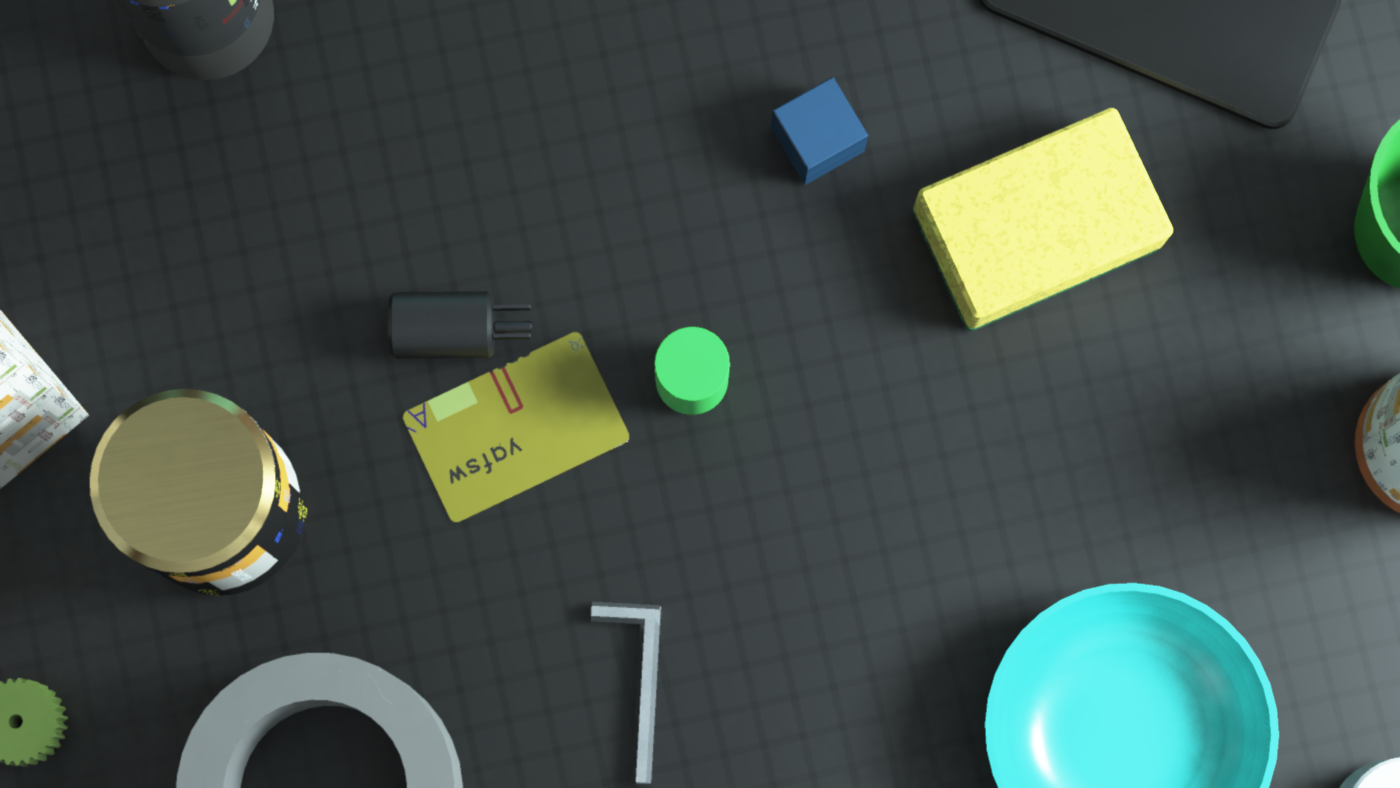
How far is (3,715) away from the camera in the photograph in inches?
49.72

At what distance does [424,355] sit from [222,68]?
0.518 feet

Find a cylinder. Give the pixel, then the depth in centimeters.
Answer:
[691, 370], 126.5 centimeters

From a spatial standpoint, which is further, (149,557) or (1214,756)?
(1214,756)

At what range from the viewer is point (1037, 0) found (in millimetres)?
1325

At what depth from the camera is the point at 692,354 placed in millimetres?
1266

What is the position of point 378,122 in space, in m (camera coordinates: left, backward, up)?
(0.143, -1.323, 0.121)

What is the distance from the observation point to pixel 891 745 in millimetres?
1281

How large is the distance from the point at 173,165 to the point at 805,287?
0.285 metres

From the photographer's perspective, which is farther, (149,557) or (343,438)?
(343,438)

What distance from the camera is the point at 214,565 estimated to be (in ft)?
3.887

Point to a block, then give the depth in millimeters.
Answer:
(819,130), 1292 millimeters

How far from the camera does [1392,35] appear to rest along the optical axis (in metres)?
1.332

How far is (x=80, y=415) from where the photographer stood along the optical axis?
4.235ft

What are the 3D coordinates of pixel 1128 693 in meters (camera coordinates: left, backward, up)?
(-0.184, -1.281, -0.129)

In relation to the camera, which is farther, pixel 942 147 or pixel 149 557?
pixel 942 147

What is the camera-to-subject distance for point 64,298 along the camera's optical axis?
4.296 ft

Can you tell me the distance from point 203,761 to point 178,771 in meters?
0.011

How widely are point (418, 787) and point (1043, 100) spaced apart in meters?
0.409
